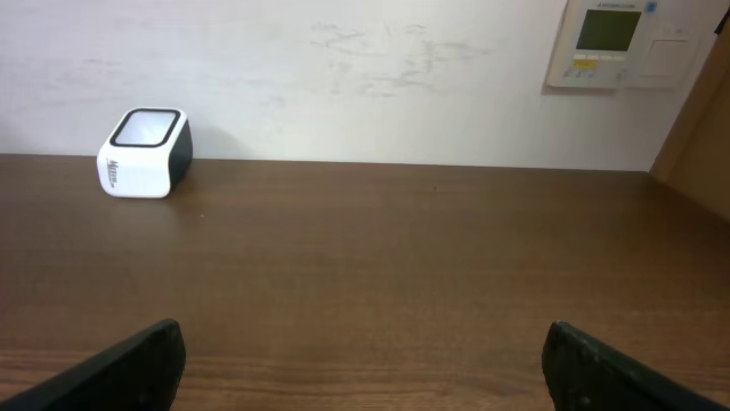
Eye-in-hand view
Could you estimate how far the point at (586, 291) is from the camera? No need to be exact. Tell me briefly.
About 38 centimetres from the camera.
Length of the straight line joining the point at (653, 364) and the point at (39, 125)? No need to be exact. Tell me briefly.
Just about 85 centimetres.
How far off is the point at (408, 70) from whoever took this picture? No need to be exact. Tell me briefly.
56 centimetres or so.
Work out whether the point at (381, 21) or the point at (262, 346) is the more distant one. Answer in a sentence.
The farther one is the point at (381, 21).
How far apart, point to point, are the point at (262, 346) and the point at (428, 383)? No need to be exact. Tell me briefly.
Approximately 13 centimetres.
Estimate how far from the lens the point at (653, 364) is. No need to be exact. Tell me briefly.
About 30 centimetres from the camera.
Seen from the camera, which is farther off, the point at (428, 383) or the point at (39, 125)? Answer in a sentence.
The more distant is the point at (39, 125).
